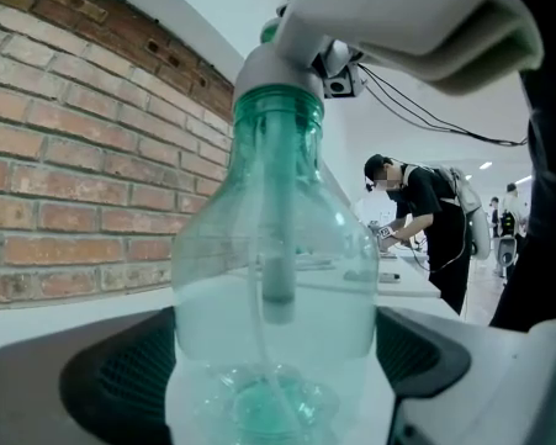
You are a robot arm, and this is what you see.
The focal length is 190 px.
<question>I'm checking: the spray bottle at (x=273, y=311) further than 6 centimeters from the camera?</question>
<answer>yes</answer>
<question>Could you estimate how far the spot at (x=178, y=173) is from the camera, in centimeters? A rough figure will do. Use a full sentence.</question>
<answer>From where the picture was taken, the spot at (x=178, y=173) is about 45 centimeters away.</answer>
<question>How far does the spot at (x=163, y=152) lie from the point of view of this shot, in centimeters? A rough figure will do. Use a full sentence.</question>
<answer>Along the camera's viewing axis, the spot at (x=163, y=152) is 41 centimeters out.</answer>
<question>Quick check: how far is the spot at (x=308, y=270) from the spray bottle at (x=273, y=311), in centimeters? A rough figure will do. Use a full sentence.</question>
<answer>Taking depth into account, the spot at (x=308, y=270) and the spray bottle at (x=273, y=311) are 3 centimeters apart.</answer>
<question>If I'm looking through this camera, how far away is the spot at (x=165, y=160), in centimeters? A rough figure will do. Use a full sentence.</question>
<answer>The spot at (x=165, y=160) appears at a camera distance of 42 centimeters.</answer>
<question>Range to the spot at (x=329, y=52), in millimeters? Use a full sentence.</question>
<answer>Seen from the camera, the spot at (x=329, y=52) lies at a depth of 104 millimeters.</answer>
